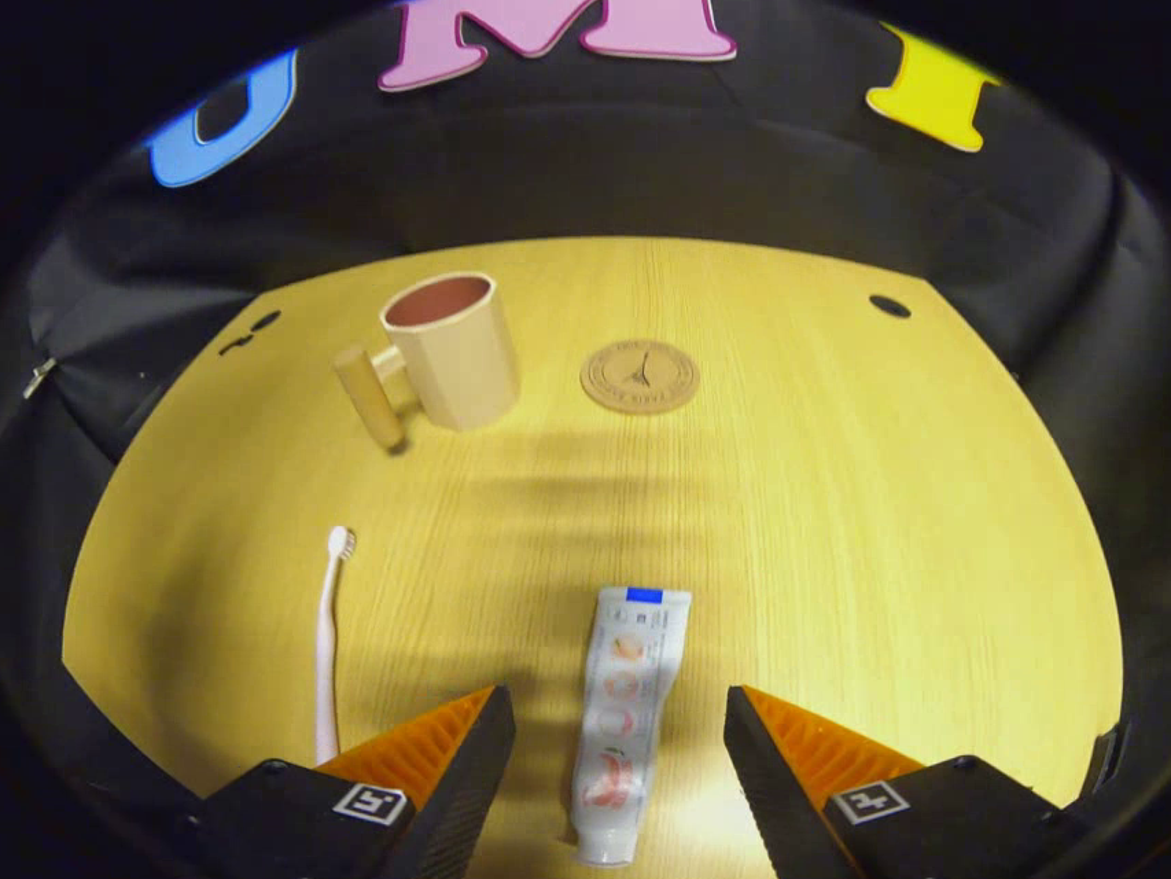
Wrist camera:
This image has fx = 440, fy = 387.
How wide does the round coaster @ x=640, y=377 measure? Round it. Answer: I'd say 10 centimeters.
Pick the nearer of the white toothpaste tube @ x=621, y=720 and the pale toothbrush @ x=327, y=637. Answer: The white toothpaste tube, it seems.
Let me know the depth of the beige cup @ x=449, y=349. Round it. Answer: It's 25 centimeters away.
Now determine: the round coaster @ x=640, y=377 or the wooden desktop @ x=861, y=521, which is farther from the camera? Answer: The round coaster is the farther one.
